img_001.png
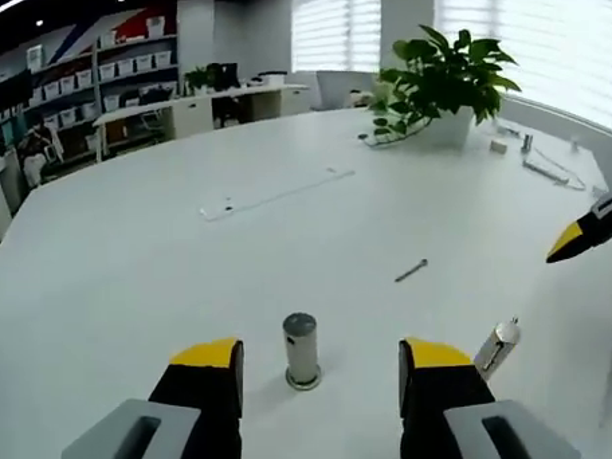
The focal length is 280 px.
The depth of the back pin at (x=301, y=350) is 0.5 ft.
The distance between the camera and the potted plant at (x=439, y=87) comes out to 2.1 ft.
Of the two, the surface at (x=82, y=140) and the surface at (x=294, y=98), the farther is the surface at (x=82, y=140).
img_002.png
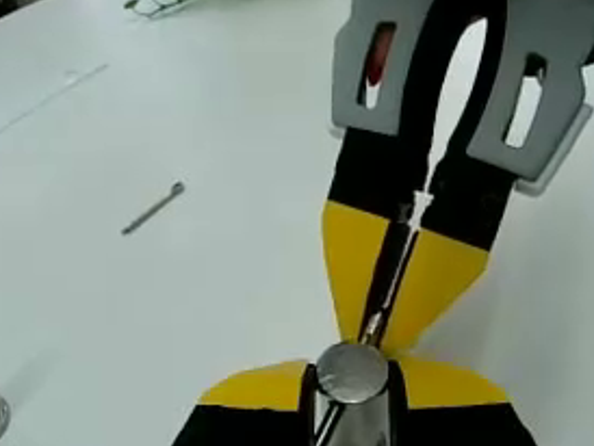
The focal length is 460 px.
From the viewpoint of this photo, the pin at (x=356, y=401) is 0.4 ft away.
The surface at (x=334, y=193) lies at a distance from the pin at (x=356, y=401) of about 0.2 ft.
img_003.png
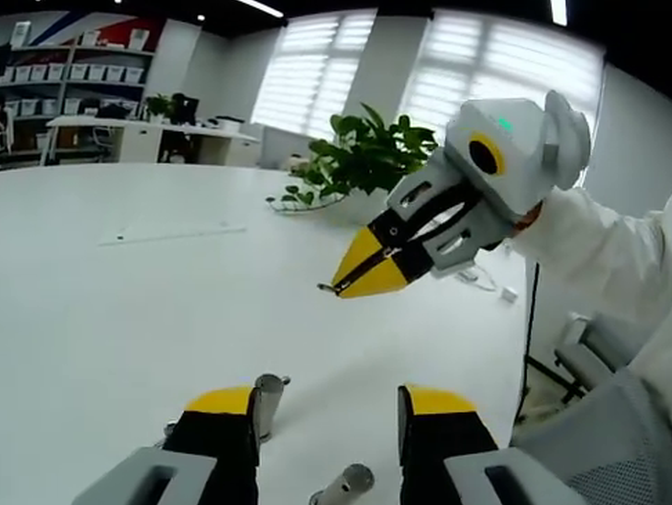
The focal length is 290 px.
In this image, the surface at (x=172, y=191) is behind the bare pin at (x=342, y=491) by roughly 1.7 ft.
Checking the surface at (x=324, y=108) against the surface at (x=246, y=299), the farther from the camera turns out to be the surface at (x=324, y=108).
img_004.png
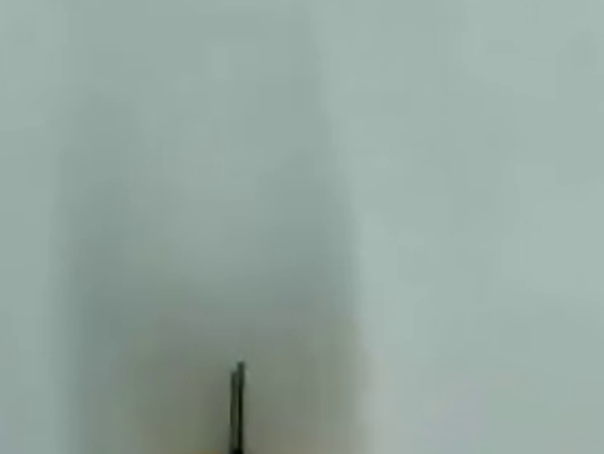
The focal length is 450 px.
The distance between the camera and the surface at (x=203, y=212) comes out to 0.4 ft.
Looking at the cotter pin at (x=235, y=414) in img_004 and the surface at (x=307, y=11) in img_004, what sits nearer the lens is the cotter pin at (x=235, y=414) in img_004.
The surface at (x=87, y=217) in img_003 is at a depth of 1.3 ft.
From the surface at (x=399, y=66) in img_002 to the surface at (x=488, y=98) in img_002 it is 0.1 ft.
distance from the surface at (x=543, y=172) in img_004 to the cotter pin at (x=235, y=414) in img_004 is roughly 0.5 ft
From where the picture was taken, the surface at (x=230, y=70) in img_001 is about 10.4 ft away.
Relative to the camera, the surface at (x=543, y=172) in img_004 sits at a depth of 0.5 ft.
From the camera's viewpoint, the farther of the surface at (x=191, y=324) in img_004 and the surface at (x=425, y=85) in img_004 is the surface at (x=425, y=85) in img_004.
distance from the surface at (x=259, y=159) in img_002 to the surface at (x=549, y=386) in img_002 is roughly 0.7 ft
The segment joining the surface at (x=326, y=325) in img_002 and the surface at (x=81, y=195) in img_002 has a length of 0.6 ft.
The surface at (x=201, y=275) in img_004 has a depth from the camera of 0.4 ft.
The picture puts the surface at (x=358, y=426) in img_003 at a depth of 0.8 ft.
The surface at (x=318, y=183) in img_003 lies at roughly 2.6 ft from the camera.
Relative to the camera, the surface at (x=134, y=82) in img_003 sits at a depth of 11.1 ft.
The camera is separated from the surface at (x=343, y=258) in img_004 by 0.4 ft.
